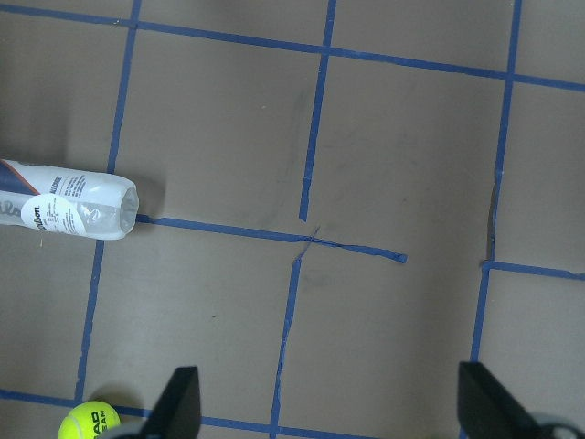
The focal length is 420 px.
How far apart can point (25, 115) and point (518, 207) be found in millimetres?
629

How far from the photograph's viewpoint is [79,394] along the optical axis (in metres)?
0.525

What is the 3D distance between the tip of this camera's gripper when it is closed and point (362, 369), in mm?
398

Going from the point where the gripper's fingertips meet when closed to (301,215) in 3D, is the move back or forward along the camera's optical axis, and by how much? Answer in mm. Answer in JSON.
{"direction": "forward", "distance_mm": 370}

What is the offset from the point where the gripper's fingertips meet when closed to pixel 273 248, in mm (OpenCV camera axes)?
(-37, -24, 369)

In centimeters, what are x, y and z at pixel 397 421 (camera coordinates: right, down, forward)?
(13.0, 25.0, 53.1)

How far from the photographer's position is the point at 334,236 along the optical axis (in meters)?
0.531

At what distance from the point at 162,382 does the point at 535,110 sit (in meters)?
0.580

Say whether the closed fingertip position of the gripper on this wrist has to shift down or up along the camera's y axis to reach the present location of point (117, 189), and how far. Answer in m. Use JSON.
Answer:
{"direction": "up", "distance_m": 0.092}

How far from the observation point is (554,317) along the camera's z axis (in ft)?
1.755

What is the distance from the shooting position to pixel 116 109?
52.8cm

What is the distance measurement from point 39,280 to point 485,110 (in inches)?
23.50

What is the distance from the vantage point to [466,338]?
20.98 inches

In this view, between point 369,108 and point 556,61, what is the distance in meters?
0.246

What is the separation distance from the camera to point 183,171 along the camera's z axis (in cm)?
52.9

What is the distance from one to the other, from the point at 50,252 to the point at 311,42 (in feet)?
1.369

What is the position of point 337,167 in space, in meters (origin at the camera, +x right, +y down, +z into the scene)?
(0.055, -0.067, 0.532)

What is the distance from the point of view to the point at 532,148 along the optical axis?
21.10 inches

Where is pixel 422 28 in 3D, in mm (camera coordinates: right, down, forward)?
(163, -243, 534)

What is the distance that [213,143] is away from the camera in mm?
530

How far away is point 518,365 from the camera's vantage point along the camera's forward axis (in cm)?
53.4

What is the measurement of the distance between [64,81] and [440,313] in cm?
55.1
